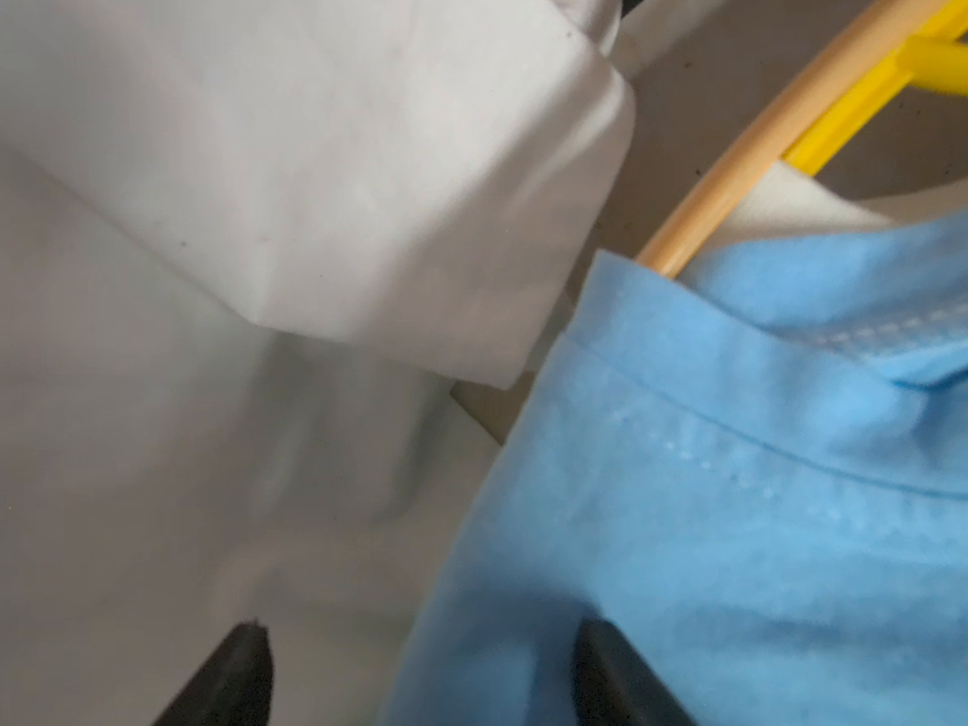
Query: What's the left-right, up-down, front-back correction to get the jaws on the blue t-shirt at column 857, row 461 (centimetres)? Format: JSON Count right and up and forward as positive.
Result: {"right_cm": 6.1, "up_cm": 3.8, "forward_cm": 0.0}
